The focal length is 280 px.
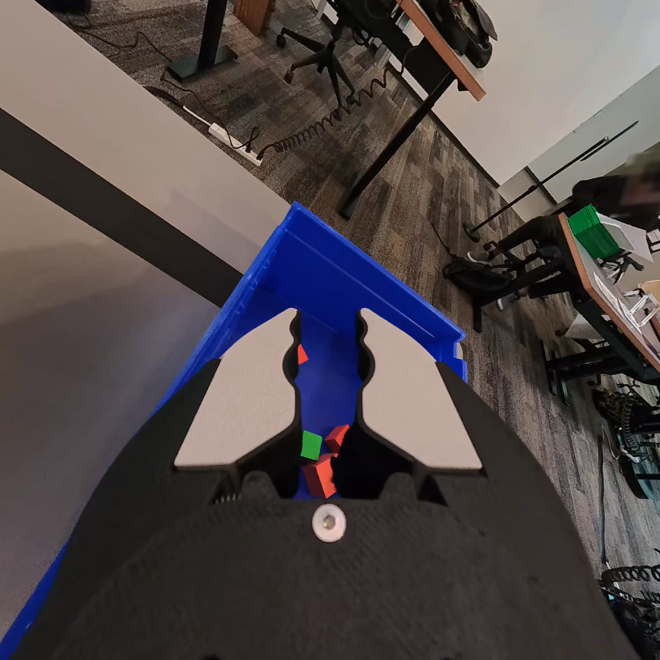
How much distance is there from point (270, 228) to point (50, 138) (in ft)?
0.650

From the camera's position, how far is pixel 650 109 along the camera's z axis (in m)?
3.165

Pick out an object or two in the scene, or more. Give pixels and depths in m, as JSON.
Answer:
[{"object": "counter", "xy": [107, 125], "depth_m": 0.270}, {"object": "green cube", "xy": [311, 445], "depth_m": 0.232}]

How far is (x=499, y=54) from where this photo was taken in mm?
2923

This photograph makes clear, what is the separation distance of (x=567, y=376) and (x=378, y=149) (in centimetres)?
261.1

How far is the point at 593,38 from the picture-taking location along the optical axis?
2686 mm

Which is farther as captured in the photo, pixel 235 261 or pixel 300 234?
pixel 235 261

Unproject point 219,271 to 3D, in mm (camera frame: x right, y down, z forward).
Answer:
(-110, -58, 276)

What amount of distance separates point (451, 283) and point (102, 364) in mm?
2267

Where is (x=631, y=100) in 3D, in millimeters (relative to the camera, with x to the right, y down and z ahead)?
(3410, -2594, 3130)

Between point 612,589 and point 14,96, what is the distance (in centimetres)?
294.2

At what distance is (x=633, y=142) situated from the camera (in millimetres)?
3514

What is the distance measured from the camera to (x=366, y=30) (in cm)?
167.1

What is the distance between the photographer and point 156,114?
12.07 inches

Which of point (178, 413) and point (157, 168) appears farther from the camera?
point (157, 168)

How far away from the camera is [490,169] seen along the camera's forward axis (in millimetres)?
3750

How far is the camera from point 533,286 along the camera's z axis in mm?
2198

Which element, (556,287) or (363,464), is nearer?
(363,464)
